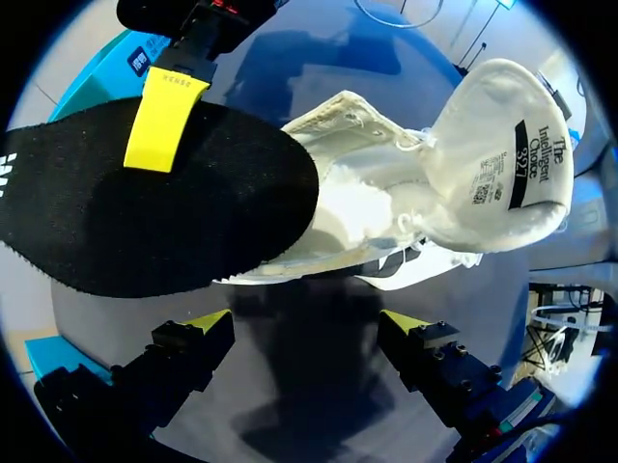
**Question:** Point (x=445, y=340) — depth?
(1) 0.04 m (2) 0.06 m (3) 0.03 m
**Answer:** 2

**Question:** How far away from the viewer does point (x=249, y=300) sit?
(1) 0.17 m (2) 0.31 m (3) 0.10 m (4) 0.05 m
**Answer:** 1

**Question:** Tell me how far into the scene point (x=434, y=121) sits, measured from the camera.
(1) 0.21 m (2) 0.46 m
**Answer:** 1

**Question:** Need depth of point (x=369, y=86) from the camera.
(1) 0.35 m (2) 0.58 m (3) 0.22 m
**Answer:** 3

**Question:** distance camera point (x=305, y=315)
(1) 0.17 m (2) 0.36 m (3) 0.08 m (4) 0.75 m
**Answer:** 1

**Question:** Give the depth of point (x=439, y=288) relative to the camera.
(1) 0.18 m (2) 0.28 m (3) 0.44 m
**Answer:** 1

**Question:** I want to know how far point (x=286, y=313) is from the camera.
(1) 0.17 m (2) 0.08 m
**Answer:** 1

